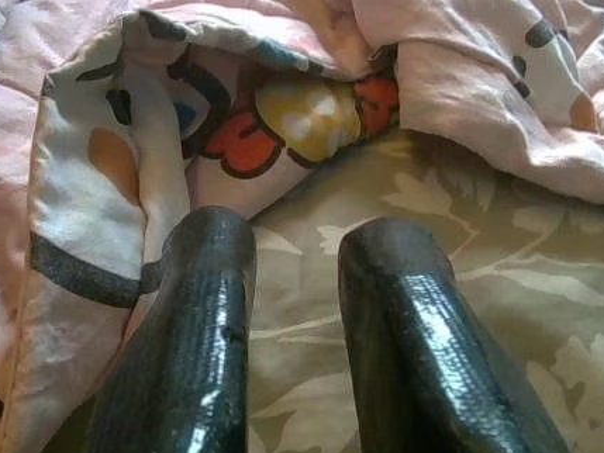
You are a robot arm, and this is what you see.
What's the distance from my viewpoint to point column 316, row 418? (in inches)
Approx. 9.1 in.
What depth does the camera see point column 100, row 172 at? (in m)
Approx. 0.193 m.
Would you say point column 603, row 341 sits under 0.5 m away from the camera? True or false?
True.
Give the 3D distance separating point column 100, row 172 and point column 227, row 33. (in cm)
Approx. 7.8 cm.
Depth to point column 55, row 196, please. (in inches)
Approx. 6.8 in.
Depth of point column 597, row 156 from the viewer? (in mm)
Approx. 261 mm.
